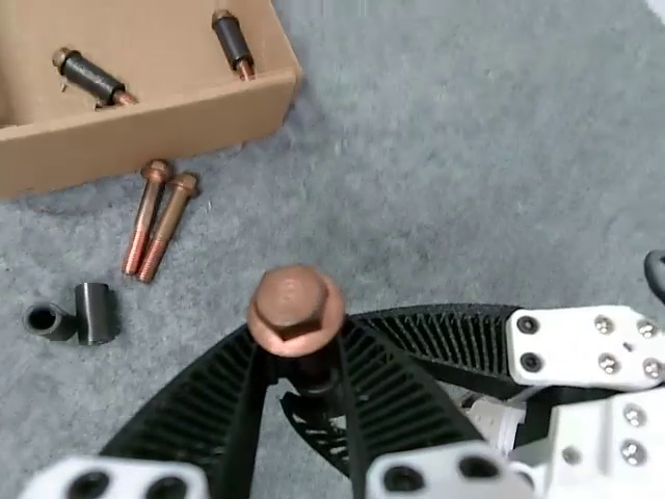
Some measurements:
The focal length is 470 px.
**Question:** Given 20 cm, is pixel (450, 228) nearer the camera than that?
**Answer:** No

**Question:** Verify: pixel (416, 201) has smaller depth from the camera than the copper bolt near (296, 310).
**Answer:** No

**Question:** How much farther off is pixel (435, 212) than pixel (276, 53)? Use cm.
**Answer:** 5.6

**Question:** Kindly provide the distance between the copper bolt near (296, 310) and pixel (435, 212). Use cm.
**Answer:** 26.4

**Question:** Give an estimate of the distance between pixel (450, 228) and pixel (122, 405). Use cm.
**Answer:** 24.8

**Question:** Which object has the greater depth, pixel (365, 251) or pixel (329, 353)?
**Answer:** pixel (365, 251)

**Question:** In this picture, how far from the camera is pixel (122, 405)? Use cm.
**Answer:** 26.3

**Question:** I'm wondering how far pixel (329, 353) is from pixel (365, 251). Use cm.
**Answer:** 21.2

